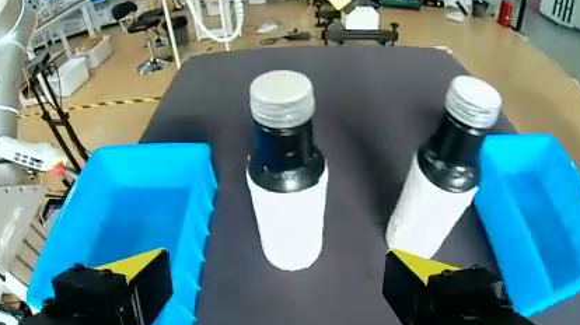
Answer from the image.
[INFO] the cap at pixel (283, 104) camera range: 17.0 centimetres.
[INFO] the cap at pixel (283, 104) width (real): 3.8 centimetres.
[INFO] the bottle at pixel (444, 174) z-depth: 20.8 centimetres.
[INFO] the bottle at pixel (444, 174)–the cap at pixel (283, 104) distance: 13.7 centimetres.
